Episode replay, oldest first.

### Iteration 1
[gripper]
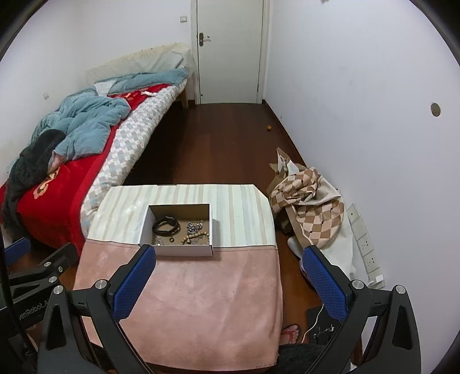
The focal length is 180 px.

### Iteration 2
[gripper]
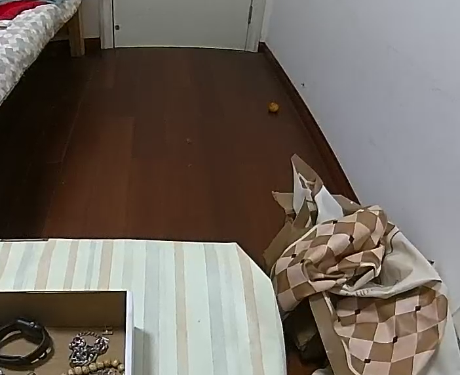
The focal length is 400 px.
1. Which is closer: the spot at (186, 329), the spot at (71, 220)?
The spot at (186, 329) is closer.
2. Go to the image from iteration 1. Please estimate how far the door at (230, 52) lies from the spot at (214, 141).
It comes to 1.28 m.
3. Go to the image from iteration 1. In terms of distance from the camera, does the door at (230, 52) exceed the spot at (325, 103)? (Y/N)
Y
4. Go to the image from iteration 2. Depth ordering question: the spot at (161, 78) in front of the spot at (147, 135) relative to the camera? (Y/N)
N
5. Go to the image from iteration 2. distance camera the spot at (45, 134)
I'd estimate 1.50 m.
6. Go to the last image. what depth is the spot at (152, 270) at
It's about 0.50 m away.
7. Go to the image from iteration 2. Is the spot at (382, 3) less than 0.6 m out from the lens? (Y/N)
N
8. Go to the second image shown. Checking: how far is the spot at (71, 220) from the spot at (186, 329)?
Best guess: 0.83 m.
